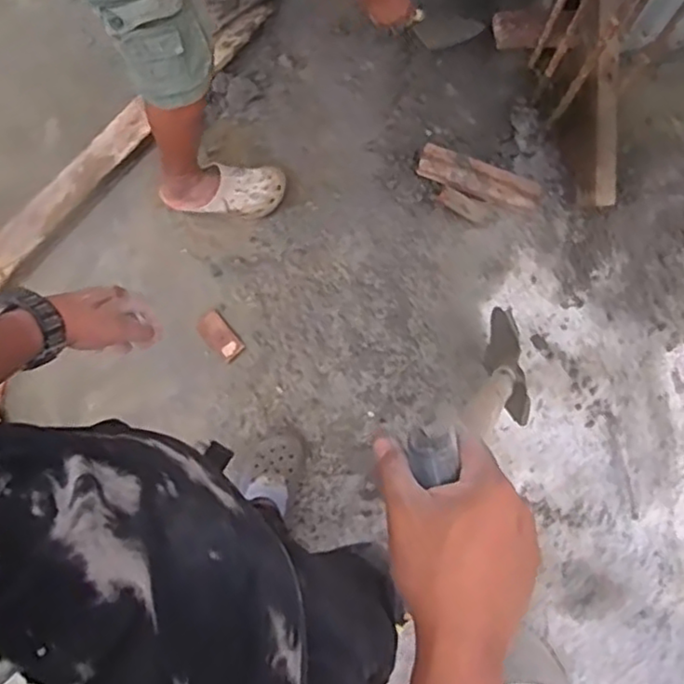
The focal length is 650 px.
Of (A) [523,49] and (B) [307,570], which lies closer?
(B) [307,570]

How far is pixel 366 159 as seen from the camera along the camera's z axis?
4.839ft

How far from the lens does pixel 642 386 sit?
137.8cm

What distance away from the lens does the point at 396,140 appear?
4.814 feet

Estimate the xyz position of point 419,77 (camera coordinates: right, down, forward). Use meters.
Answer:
(0.178, -0.609, 1.430)

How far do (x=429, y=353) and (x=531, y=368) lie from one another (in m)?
0.223

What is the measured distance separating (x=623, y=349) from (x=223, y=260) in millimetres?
908

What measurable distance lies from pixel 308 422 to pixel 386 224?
0.474 metres

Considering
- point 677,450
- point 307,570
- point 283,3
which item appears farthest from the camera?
point 283,3

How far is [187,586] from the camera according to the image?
0.332 m

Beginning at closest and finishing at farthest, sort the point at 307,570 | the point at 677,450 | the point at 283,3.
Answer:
the point at 307,570
the point at 677,450
the point at 283,3

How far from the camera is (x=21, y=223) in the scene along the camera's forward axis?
4.702 feet

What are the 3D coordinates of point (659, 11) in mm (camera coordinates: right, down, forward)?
(673, -701, 1286)

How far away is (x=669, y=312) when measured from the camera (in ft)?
4.547

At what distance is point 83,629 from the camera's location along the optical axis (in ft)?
0.862

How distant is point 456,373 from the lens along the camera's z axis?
55.54 inches

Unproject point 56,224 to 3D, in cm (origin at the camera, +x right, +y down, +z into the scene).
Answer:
(-63.3, -26.4, 144.3)

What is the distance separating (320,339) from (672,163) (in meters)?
0.894

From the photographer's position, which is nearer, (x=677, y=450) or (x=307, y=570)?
(x=307, y=570)

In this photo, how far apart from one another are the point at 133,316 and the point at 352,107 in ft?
3.247

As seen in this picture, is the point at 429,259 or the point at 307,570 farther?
the point at 429,259

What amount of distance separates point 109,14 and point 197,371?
72.0cm

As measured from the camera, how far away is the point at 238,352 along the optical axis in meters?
1.433
